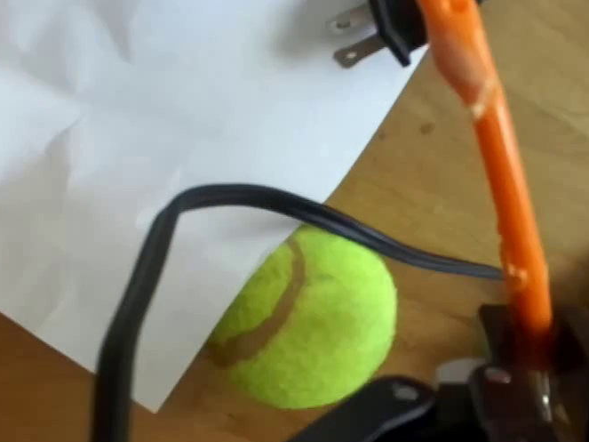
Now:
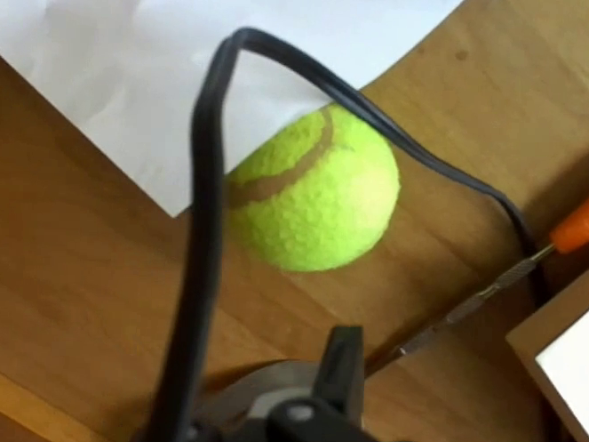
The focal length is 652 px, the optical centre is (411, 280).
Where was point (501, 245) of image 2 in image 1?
hidden
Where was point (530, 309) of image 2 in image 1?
hidden
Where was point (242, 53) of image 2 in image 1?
[183, 216]
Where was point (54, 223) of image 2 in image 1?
[59, 400]
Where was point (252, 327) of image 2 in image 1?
out of view
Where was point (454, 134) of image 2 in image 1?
[441, 210]
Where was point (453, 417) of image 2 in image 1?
out of view
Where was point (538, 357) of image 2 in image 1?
out of view
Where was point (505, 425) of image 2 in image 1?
out of view
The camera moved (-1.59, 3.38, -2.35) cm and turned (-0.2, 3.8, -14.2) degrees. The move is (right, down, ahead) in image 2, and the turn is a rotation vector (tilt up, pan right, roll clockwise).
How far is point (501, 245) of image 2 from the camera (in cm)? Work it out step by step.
Match in image 1: hidden, so can't triangulate
Depth ≈ 28.3 cm
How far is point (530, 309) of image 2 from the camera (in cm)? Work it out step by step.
Match in image 1: hidden, so can't triangulate
Depth ≈ 29.5 cm
